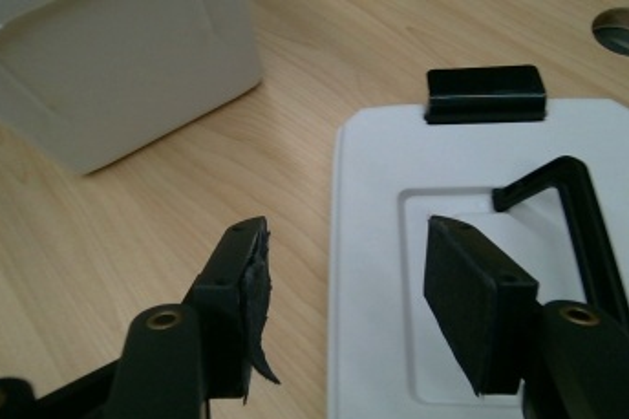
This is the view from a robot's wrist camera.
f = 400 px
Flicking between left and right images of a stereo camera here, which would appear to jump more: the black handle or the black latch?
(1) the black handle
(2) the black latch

(1) the black handle

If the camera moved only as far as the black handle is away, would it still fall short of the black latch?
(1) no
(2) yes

(2) yes

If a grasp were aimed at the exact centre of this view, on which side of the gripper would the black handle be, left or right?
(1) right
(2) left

(1) right

